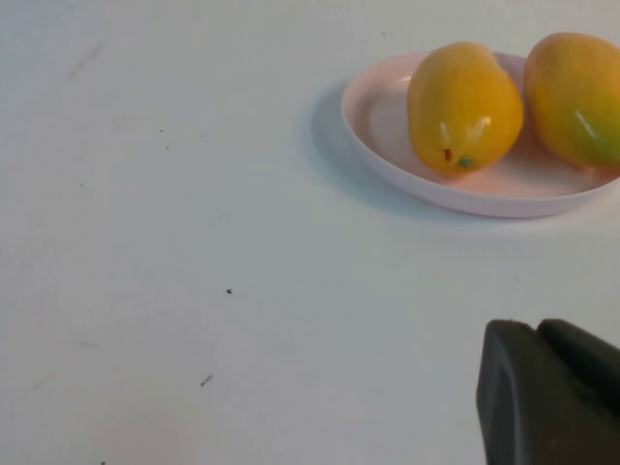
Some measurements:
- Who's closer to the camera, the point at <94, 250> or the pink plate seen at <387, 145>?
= point at <94, 250>
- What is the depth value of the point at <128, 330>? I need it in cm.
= 26.4
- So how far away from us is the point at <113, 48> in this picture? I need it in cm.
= 48.1
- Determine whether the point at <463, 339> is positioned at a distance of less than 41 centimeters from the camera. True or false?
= true
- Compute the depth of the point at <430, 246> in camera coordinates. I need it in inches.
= 12.2
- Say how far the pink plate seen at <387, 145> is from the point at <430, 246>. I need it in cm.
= 9.5
